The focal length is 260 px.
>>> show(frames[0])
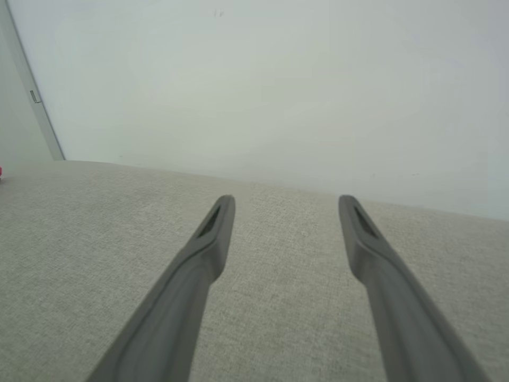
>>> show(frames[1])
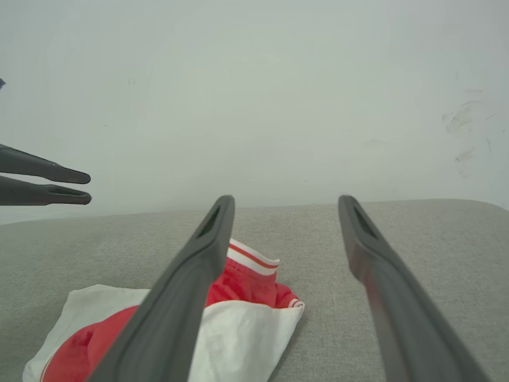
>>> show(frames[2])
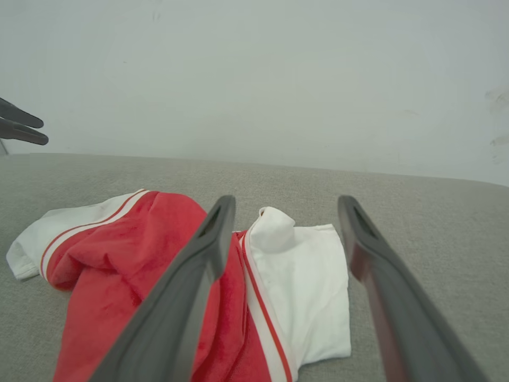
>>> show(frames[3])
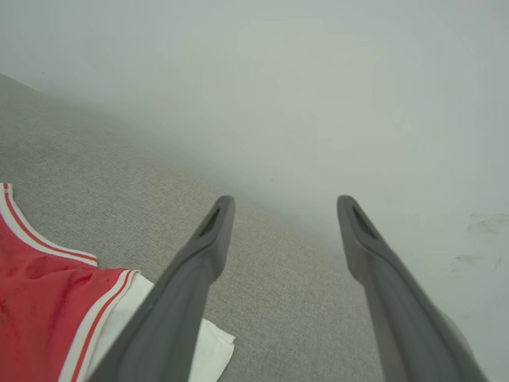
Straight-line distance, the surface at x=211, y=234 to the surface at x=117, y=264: 24.0 centimetres.
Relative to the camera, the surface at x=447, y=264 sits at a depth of 51.6 centimetres.
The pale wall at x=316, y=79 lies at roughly 45.8 centimetres from the camera.
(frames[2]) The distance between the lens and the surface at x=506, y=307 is 19.5 centimetres.
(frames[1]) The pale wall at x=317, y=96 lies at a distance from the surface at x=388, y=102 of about 15.8 centimetres.
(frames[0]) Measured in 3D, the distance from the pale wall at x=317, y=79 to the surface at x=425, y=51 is 17.8 centimetres.
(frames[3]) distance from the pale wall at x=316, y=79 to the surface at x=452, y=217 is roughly 38.1 centimetres
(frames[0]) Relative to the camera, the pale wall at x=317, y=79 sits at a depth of 45.4 centimetres.
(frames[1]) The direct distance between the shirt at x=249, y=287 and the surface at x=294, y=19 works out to 52.7 centimetres.
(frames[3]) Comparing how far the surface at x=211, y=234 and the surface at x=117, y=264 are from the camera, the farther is the surface at x=117, y=264.
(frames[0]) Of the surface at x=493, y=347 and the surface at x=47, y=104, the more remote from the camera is the surface at x=47, y=104.
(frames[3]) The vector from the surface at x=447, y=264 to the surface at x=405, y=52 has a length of 44.6 centimetres.
